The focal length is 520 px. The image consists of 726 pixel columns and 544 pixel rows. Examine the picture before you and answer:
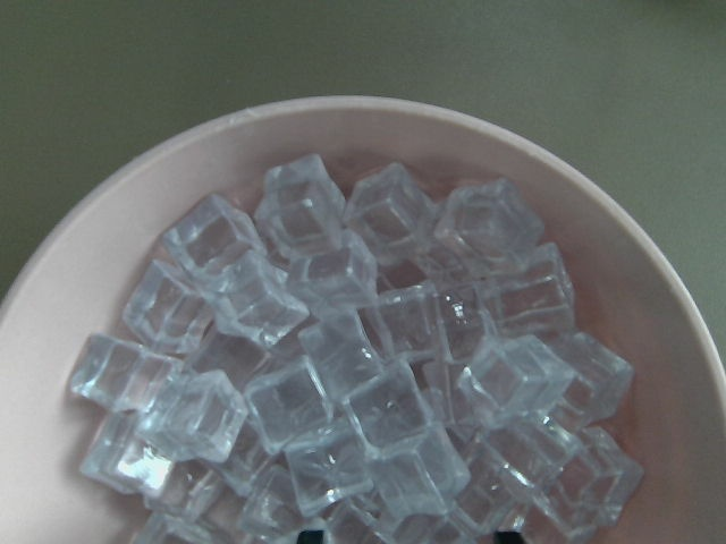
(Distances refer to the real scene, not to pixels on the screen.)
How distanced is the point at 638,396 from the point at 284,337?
11.8cm

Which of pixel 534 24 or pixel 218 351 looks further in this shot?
pixel 534 24

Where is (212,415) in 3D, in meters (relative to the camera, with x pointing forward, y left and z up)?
(0.176, 0.051, -0.049)

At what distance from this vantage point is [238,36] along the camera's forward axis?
0.24 metres

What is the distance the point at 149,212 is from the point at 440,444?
0.12m

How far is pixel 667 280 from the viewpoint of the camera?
157 mm

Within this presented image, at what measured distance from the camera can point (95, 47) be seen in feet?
0.80

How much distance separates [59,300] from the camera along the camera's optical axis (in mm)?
157

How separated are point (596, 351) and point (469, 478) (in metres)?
0.06

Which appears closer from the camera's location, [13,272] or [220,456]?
[220,456]

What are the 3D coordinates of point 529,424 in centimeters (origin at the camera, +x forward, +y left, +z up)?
(16.9, -5.3, -5.0)

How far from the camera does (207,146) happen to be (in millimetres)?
162

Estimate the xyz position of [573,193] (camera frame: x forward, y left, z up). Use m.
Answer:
(0.163, -0.065, 0.024)

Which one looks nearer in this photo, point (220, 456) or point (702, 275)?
point (220, 456)

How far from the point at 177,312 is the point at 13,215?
11.9 cm

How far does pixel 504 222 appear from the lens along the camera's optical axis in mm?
169

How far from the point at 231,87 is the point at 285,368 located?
13.8 centimetres

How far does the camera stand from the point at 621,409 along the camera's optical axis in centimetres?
17.3

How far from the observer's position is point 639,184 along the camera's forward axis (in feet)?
0.78

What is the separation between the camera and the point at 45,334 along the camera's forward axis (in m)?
0.16

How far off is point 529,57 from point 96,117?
20.0cm
